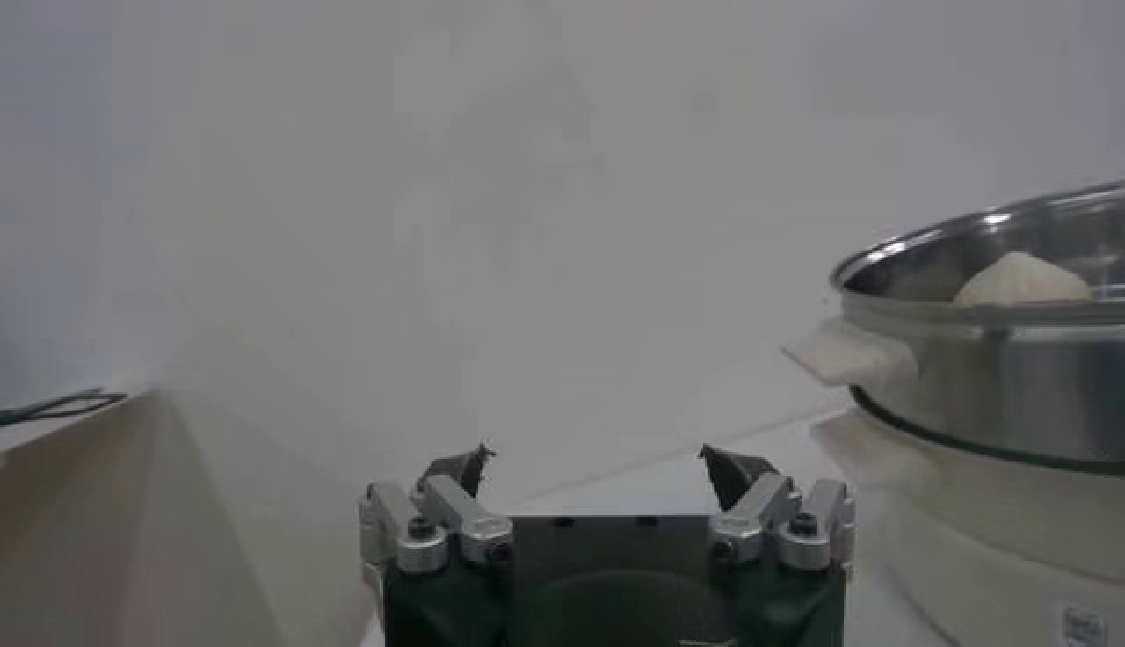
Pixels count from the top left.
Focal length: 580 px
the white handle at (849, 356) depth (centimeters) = 30.8
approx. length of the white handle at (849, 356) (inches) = 2.7
